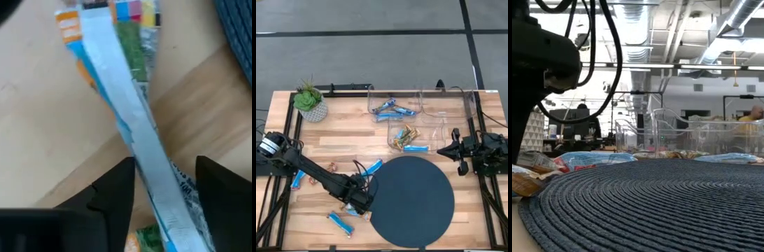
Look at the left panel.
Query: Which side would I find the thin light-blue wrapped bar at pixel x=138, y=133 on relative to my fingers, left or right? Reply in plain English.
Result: Looks like left.
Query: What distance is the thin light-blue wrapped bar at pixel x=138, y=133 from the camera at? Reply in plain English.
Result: About 0.096 metres.
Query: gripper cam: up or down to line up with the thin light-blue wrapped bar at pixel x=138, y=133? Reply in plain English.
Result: The gripper should go up.
